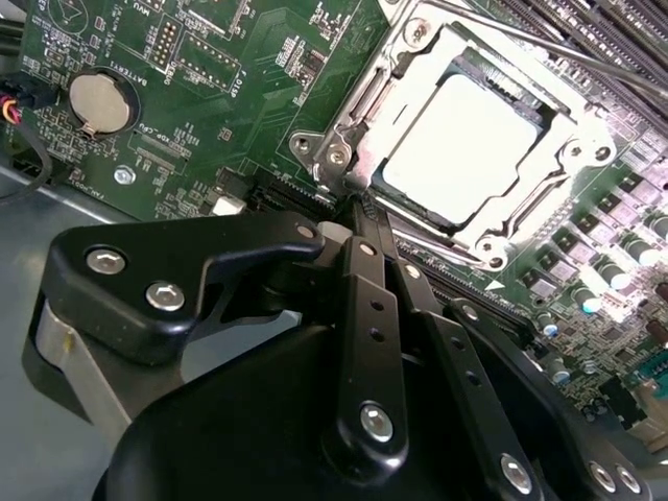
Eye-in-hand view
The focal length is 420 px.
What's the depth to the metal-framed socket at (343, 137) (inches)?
The depth is 5.7 in.

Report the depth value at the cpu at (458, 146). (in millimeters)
Roughly 143 mm.

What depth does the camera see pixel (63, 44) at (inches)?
Close to 5.4 in.

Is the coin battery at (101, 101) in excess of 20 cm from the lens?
nope

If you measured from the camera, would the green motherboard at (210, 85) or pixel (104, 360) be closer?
Going with pixel (104, 360).

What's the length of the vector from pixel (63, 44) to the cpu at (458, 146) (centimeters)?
roughly 13.8 cm

